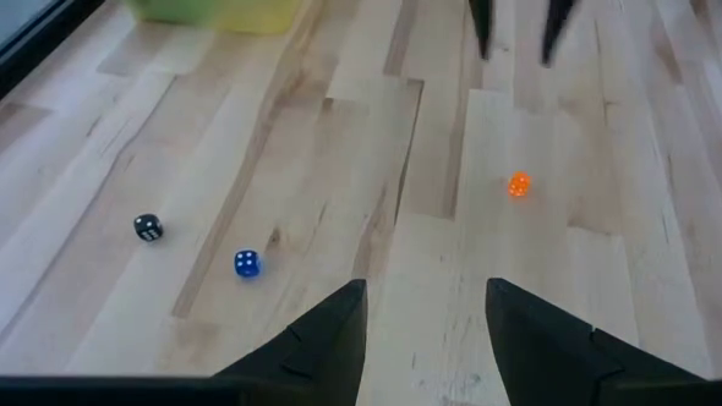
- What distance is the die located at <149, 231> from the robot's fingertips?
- 24.3cm
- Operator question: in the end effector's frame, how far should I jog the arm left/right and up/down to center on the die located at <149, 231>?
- 18.0cm to the left, 4.3cm down
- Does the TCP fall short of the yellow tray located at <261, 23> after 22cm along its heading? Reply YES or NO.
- YES
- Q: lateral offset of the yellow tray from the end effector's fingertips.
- 14.5cm to the left
